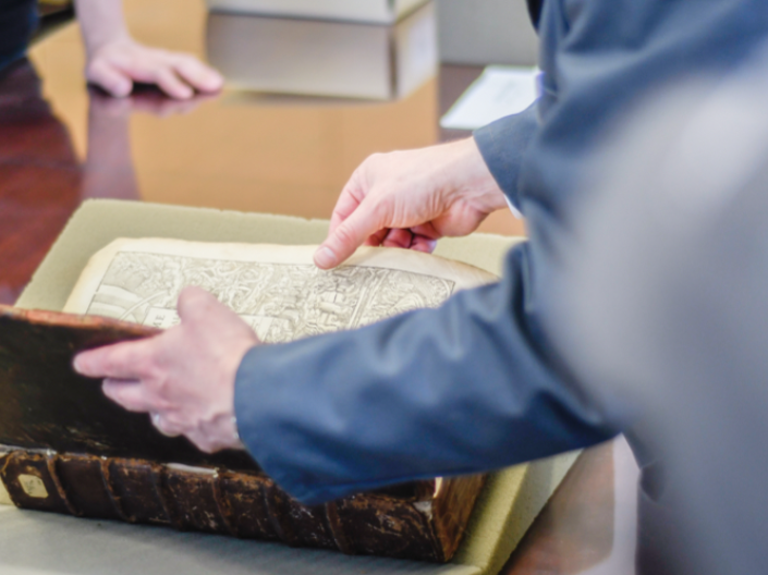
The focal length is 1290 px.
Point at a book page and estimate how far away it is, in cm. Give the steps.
Position in the image: (264, 284)
Edges: (77, 281), (492, 281)
Apparent size = 492 − 77 = 415 px
Physical size ≈ 34.1 cm
Depth = focal length × physical size / apparent size = 1290 × 34.1 / 415 = 106.0 cm
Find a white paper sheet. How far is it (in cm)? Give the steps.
Position in the image: (494, 97)
Edges: (441, 125), (539, 72)
Apparent size = √((539 − 441)² + (125 − 72)²) = 111 px
Physical size ≈ 14.4 cm
Depth = focal length × physical size / apparent size = 1290 × 14.4 / 111 = 167.4 cm
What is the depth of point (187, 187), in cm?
146.2
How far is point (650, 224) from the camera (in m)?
0.75
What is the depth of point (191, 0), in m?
2.25
